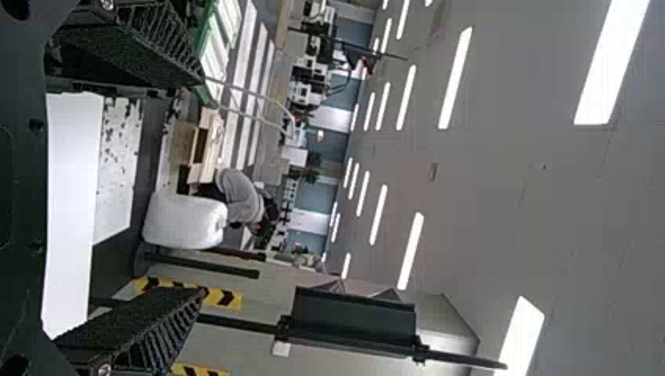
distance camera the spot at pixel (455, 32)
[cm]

482.6 centimeters

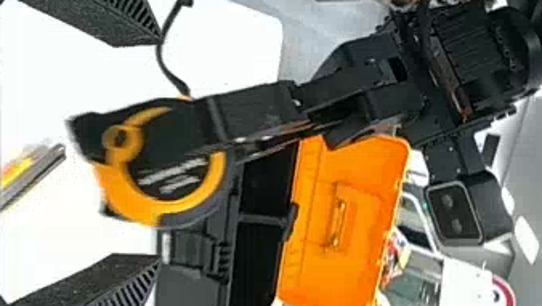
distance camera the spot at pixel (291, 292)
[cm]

68.8 centimeters

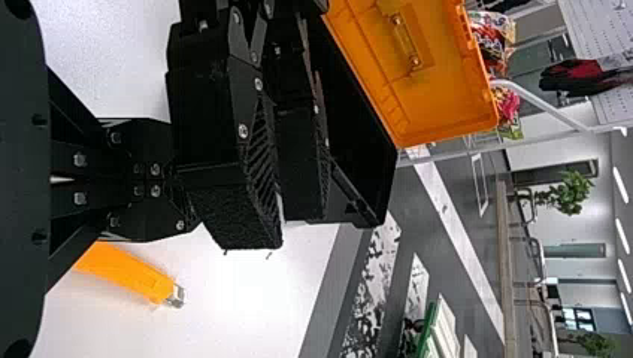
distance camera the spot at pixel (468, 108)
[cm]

54.6 centimeters

